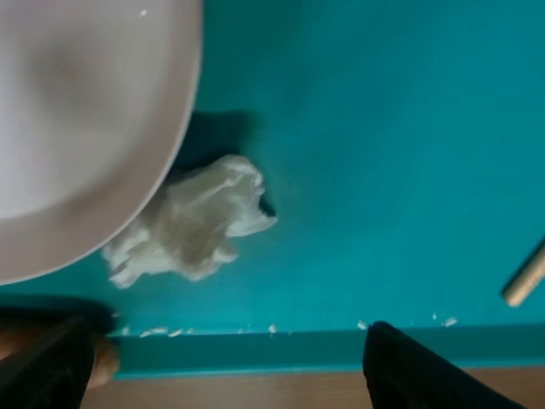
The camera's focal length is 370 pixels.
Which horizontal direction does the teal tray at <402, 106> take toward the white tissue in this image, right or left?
Left
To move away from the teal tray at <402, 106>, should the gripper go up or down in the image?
Down
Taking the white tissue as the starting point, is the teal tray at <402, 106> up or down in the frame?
Up
